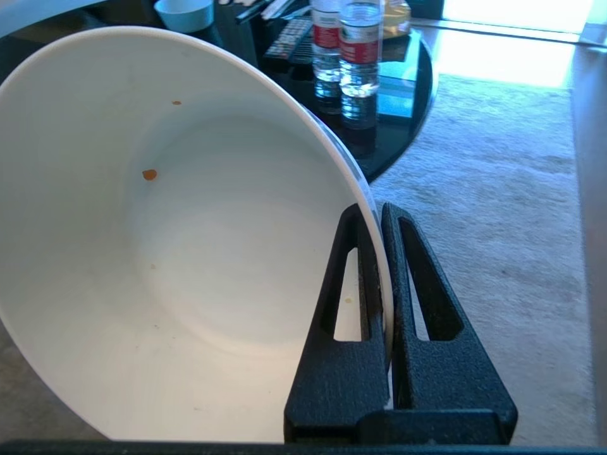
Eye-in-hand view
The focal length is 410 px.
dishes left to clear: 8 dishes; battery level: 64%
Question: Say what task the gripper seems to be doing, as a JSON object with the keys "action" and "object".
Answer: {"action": "holding by the rim", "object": "white round container"}

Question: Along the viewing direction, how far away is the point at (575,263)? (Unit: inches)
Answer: 36.6

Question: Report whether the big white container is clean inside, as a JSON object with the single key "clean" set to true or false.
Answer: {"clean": false}

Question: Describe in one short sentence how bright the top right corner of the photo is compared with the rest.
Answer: The top right corner is very bright and washed out compared with the rest.

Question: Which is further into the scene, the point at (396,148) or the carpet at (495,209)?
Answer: carpet at (495,209)

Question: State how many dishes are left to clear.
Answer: 8 dishes

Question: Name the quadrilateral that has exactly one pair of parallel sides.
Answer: A trapezoid (trapezium)

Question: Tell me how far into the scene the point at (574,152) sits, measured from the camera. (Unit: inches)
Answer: 46.6

